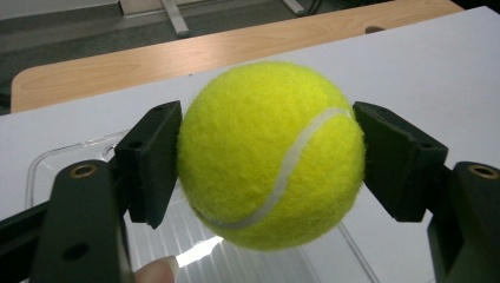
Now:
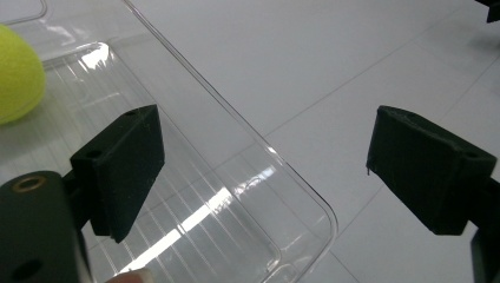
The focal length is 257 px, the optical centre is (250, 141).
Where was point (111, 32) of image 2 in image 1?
hidden
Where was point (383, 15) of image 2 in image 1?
out of view
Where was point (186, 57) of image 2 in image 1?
hidden
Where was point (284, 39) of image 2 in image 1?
hidden
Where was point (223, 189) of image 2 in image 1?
out of view
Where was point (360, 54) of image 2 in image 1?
out of view
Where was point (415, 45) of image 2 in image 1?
out of view
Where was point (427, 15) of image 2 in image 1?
out of view
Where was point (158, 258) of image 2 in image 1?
out of view
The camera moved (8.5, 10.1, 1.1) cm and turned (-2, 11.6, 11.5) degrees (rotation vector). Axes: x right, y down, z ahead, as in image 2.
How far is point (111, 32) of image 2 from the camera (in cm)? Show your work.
Same point in image 1: hidden, so can't triangulate
Estimated depth ≈ 25.4 cm
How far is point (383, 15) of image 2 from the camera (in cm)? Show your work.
Same point in image 1: out of view, so can't triangulate
Estimated depth ≈ 37.5 cm
